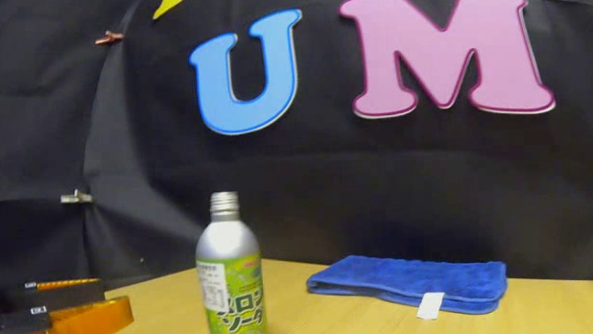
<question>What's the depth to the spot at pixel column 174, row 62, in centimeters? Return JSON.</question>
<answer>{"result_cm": 87.3}</answer>
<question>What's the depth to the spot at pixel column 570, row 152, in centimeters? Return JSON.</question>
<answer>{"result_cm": 39.5}</answer>
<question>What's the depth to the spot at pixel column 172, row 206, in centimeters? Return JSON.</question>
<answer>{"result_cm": 94.0}</answer>
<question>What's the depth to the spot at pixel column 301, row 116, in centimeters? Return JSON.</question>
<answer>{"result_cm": 68.2}</answer>
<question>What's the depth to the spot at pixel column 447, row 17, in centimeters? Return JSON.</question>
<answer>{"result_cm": 48.4}</answer>
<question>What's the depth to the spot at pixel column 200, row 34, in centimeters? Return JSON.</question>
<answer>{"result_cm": 80.5}</answer>
